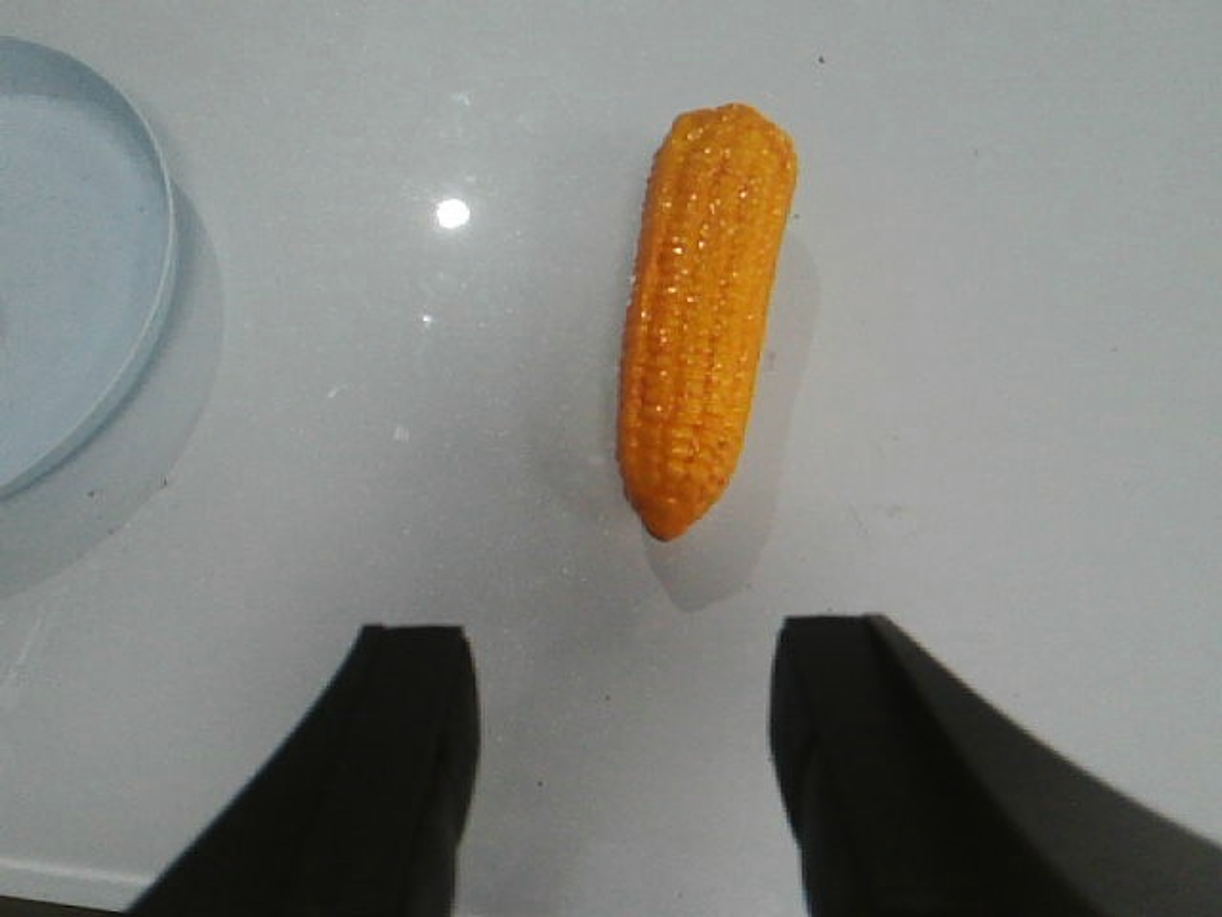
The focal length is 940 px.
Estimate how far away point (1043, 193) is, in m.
0.324
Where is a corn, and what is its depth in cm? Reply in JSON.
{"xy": [722, 176], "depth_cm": 28.0}
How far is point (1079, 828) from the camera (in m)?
0.072
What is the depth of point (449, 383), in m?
0.313
